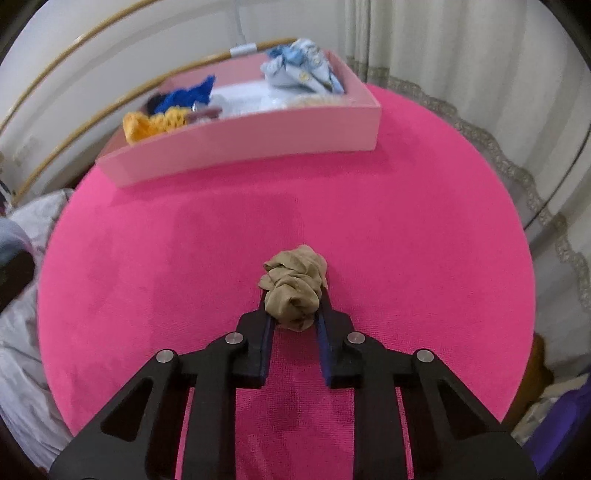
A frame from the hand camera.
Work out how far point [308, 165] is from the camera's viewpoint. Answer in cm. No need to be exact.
about 18 centimetres
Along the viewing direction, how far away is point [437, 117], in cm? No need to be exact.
about 22 centimetres
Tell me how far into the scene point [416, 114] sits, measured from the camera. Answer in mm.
about 225 millimetres
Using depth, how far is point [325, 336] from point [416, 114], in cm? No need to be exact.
about 28 centimetres
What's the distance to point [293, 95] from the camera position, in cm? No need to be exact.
about 26 centimetres
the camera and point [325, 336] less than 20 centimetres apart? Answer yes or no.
yes
